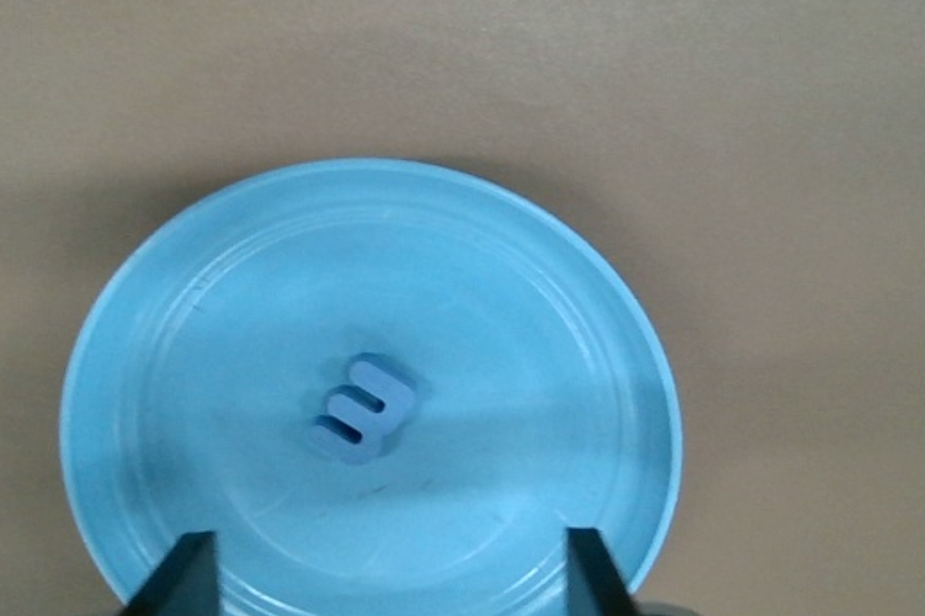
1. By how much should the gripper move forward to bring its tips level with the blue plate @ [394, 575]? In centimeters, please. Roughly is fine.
8 centimeters
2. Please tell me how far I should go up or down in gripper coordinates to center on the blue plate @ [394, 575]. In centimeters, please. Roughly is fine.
down by 5 centimeters
